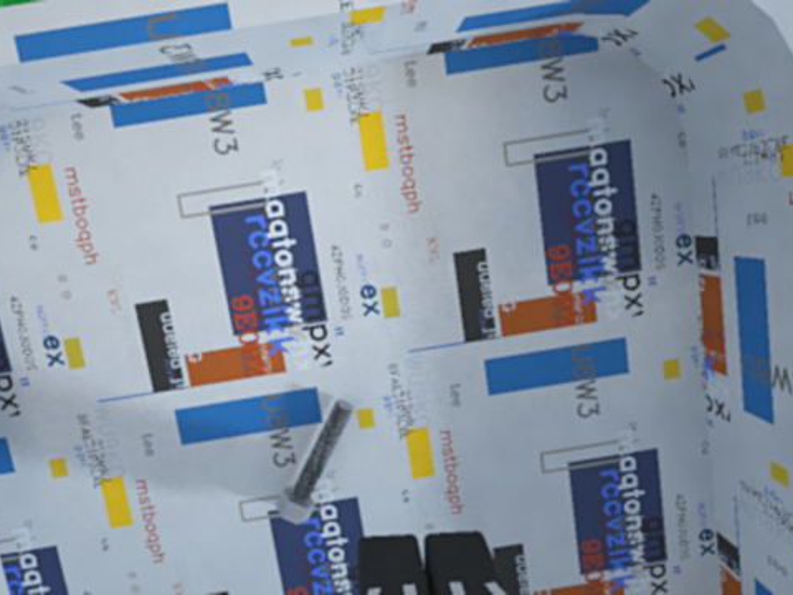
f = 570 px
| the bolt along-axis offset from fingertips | 1.2 centimeters |
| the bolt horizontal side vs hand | Left |
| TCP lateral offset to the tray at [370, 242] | Left 0.8 centimeters |
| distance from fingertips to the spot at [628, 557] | 5.0 centimeters |
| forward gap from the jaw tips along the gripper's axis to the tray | 1.7 centimeters |
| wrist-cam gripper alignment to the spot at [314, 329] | Left 1.9 centimeters / up 3.8 centimeters |
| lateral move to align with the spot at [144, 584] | Left 5.5 centimeters |
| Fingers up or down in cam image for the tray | Up |
